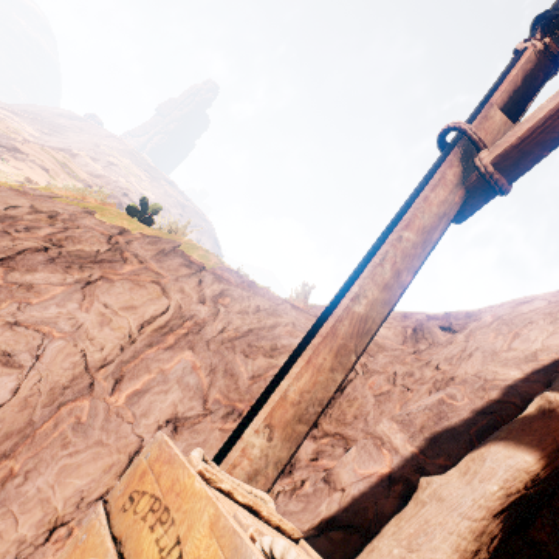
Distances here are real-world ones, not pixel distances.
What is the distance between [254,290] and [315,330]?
117 inches

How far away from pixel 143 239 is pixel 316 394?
341 centimetres

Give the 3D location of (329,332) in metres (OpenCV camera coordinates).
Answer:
(0.26, 0.25, 2.49)

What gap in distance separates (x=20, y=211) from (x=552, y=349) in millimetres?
4632

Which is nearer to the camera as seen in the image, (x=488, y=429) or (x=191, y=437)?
(x=488, y=429)

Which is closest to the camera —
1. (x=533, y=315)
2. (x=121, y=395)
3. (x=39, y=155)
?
(x=121, y=395)

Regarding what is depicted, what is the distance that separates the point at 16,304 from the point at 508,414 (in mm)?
3446

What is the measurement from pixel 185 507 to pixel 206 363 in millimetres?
2818

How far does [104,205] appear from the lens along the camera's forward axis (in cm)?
603

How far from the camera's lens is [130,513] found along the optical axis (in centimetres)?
189

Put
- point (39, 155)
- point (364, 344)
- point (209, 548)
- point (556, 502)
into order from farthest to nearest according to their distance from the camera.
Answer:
point (39, 155) > point (556, 502) > point (364, 344) > point (209, 548)

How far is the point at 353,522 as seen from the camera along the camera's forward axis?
8.96 feet

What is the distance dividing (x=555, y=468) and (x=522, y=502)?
25 centimetres

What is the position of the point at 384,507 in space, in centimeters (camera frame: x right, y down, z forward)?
(57, 117, 275)

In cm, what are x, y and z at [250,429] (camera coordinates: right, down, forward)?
(-11, 66, 244)

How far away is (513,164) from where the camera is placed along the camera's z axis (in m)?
2.50

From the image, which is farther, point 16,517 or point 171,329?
point 171,329

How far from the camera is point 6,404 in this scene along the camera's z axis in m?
3.40

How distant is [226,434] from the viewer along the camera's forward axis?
4111 millimetres

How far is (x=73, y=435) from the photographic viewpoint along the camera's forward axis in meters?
3.53

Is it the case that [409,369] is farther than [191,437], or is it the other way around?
[409,369]

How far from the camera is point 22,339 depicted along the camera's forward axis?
148 inches

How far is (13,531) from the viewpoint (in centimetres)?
309
